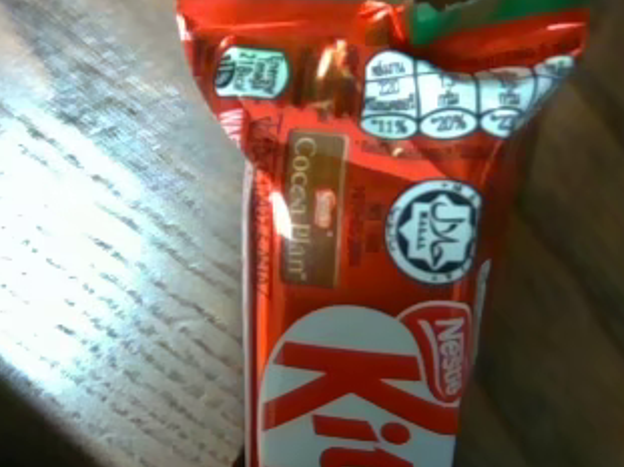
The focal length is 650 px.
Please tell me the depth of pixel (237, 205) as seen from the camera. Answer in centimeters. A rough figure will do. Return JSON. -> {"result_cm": 8}
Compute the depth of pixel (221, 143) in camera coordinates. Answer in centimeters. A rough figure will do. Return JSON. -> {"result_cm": 8}
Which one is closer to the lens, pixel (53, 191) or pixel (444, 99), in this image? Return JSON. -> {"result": "pixel (444, 99)"}
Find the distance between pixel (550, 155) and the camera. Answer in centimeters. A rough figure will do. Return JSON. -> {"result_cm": 8}
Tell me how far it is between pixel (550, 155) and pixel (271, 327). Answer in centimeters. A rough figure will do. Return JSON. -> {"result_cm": 4}
